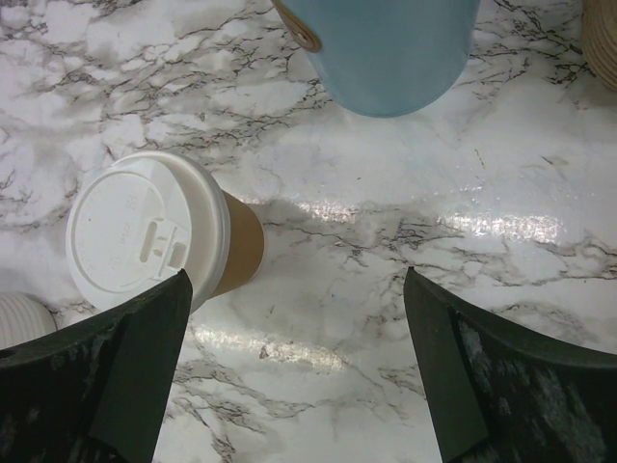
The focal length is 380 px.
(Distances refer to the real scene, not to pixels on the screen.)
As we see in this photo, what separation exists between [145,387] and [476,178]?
21.0cm

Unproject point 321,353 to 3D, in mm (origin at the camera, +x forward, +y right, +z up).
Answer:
(252, 7, -80)

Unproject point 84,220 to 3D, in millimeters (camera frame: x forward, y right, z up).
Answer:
(192, -116, 7)

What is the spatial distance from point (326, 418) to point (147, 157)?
193 mm

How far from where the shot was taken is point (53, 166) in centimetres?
33.3

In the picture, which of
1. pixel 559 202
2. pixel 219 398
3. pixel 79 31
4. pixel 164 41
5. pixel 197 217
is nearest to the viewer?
pixel 197 217

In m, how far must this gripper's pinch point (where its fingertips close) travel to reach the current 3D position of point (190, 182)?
0.073

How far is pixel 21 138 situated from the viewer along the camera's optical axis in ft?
1.139

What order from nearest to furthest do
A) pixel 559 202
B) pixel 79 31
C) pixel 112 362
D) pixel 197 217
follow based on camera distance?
pixel 112 362, pixel 197 217, pixel 559 202, pixel 79 31

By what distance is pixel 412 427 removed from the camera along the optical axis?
23.2 centimetres

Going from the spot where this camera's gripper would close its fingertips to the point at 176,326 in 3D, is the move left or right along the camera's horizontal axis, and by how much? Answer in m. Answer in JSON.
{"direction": "left", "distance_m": 0.042}

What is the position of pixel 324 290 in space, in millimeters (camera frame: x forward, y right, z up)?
(255, 9, -38)

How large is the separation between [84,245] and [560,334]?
0.864 ft

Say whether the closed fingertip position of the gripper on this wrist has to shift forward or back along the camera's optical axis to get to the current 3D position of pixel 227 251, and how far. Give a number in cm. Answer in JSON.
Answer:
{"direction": "forward", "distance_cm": 3.3}

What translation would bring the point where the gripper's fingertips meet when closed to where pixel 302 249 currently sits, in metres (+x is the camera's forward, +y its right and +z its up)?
(0.112, 0.000, 0.009)

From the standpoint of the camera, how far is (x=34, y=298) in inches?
12.94

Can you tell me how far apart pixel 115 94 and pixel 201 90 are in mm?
85

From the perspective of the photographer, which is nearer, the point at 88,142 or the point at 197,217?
the point at 197,217

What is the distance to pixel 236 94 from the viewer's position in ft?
0.936

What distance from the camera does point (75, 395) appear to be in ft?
0.252

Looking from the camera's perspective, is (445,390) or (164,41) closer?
(445,390)

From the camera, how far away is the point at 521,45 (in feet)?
0.757

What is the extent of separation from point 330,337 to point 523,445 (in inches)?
7.35

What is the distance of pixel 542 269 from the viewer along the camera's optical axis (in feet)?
0.717

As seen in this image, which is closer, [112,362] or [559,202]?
[112,362]

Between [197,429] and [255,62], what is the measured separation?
0.903ft

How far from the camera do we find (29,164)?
1.122 feet
